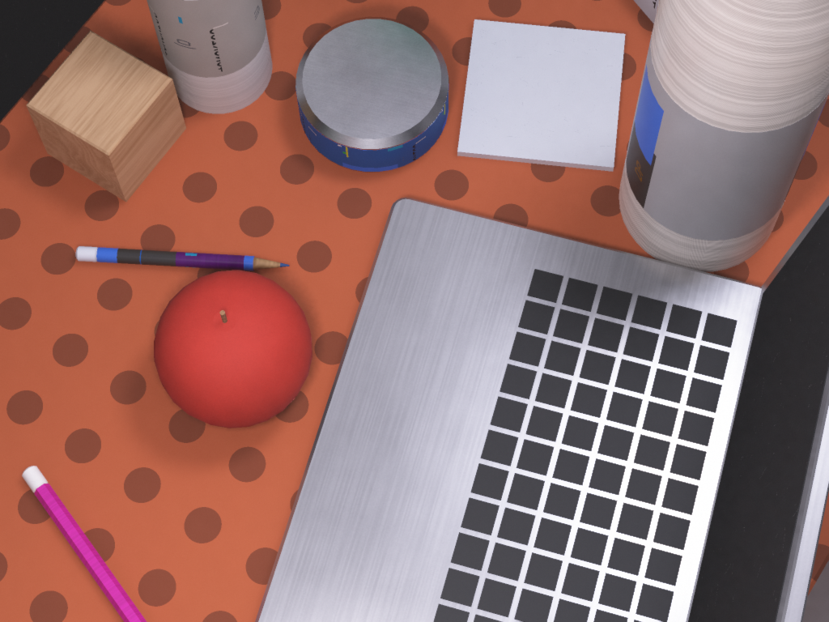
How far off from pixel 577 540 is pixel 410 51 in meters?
0.287

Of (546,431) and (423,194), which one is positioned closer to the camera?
(546,431)

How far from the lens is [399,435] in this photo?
34.40 inches

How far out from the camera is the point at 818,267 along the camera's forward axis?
77.0cm

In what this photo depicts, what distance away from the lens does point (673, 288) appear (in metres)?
0.904

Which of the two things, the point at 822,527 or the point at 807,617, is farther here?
the point at 807,617

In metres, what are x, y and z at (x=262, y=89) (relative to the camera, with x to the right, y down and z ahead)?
(-0.087, -0.127, 0.966)

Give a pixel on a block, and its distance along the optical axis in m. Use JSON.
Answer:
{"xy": [108, 115], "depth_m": 0.900}

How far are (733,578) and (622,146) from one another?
29.3cm

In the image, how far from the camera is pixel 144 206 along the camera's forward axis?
0.942 m

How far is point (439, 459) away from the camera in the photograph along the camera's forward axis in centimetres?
86.8

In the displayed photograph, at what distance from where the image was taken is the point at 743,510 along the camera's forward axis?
0.773 meters

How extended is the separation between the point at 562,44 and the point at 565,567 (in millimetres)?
310

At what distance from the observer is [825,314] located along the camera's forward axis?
28.62 inches

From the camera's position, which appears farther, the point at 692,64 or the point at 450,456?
the point at 450,456

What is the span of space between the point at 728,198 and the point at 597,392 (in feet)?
0.401

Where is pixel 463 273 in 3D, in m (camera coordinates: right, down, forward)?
(0.026, -0.020, 0.909)

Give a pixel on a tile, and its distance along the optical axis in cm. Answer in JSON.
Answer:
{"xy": [542, 95], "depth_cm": 96.0}

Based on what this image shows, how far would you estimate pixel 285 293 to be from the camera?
858 mm
